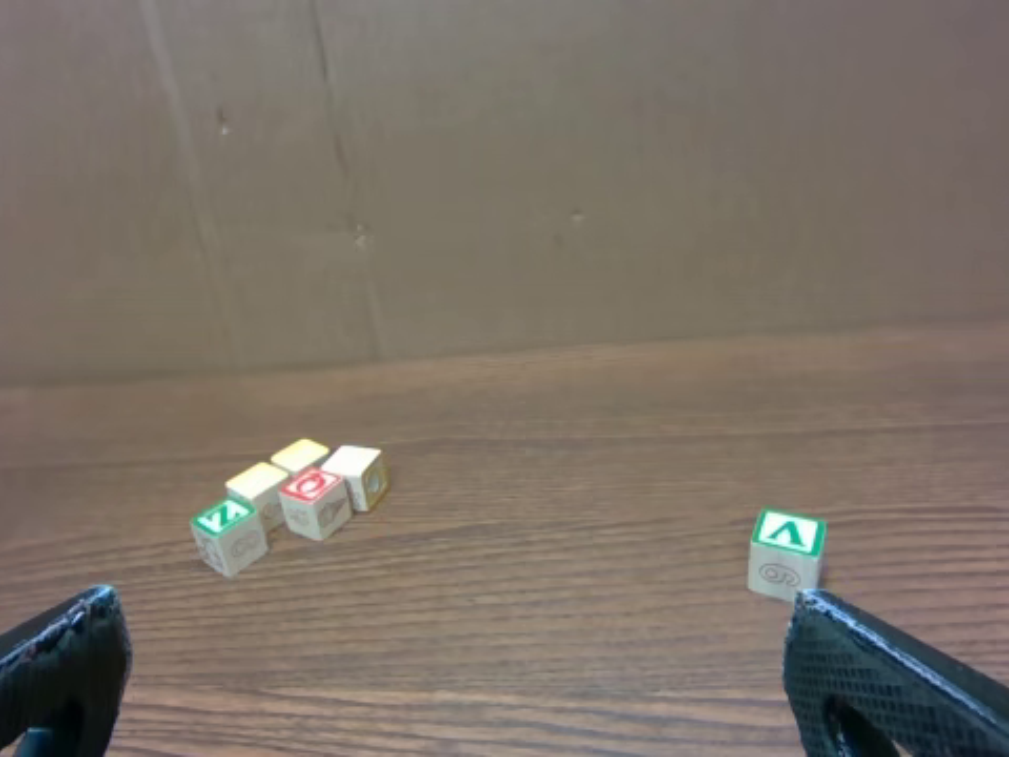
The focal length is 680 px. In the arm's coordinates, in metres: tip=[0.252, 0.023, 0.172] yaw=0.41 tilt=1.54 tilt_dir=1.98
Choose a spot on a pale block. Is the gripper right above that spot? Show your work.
Pale block: pixel (783, 547)
Going straight down, the gripper lands: below the picture
Offset right in the picture ≈ 0.132 m
Offset up in the picture ≈ 0.176 m
Picture right, in the arm's axes = (cos(yaw), sin(yaw)) = (cos(0.41), sin(0.41)) = (0.917, 0.399)
Picture up, in the arm's axes = (-sin(yaw), cos(yaw)) = (-0.399, 0.917)
Move = offset right × picture right + offset up × picture up = 0.132 × (0.917, 0.399) + 0.176 × (-0.399, 0.917) = (0.051, 0.214) m
Goal = tip + move = (0.252, 0.023) + (0.051, 0.214) = (0.303, 0.237) m
Length of the move = √(0.051² + 0.214²) = 0.220 m
Lined up (within 0.02 m)? 0.220 ≥ 0.02, so no
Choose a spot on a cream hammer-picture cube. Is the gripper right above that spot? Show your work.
Cream hammer-picture cube: pixel (228, 526)
Going straight down, the gripper lands: below the picture
Offset right in the picture ≈ -0.153 m
Offset up in the picture ≈ 0.243 m
Picture right, in the arm's axes = (cos(yaw), sin(yaw)) = (cos(0.41), sin(0.41)) = (0.917, 0.399)
Picture up, in the arm's axes = (-sin(yaw), cos(yaw)) = (-0.399, 0.917)
Move = offset right × picture right + offset up × picture up = -0.153 × (0.917, 0.399) + 0.243 × (-0.399, 0.917) = (-0.237, 0.162) m
Goal = tip + move = (0.252, 0.023) + (-0.237, 0.162) = (0.015, 0.185) m
Length of the move = √((-0.237)² + 0.162²) = 0.287 m
Lined up (within 0.02 m)? 0.287 ≥ 0.02, so no
